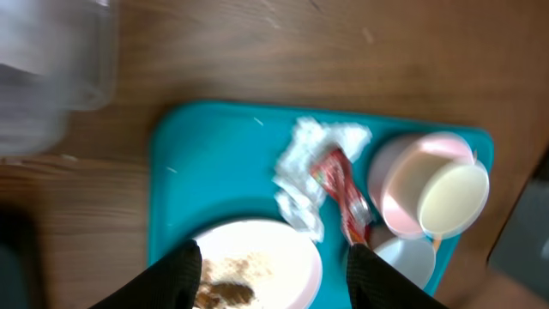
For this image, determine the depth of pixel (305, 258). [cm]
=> Approx. 32.8 cm
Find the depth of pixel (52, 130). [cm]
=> Approx. 21.9 cm
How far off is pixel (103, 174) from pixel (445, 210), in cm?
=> Approx. 30.7 cm
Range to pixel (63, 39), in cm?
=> Approx. 19.7 cm
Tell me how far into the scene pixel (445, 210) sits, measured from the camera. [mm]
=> Approx. 250 mm
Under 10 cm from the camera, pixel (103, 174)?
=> No
